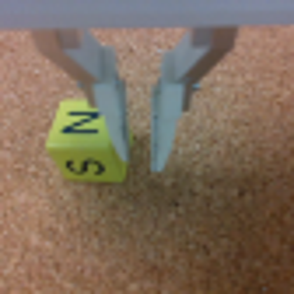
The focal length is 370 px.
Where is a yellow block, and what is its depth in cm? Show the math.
Location: (78, 141)
Endpoints: (61, 103), (96, 179)
Apparent span = √((96 − 61)² + (179 − 103)²) = 84 px
Real span ≈ 4.6 cm
Depth = focal length × real span ÷ apparent span = 370 × 4.6 ÷ 84 = 20.3 cm
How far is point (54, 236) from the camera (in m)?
0.20
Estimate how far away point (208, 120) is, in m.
0.23
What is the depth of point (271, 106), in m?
0.23
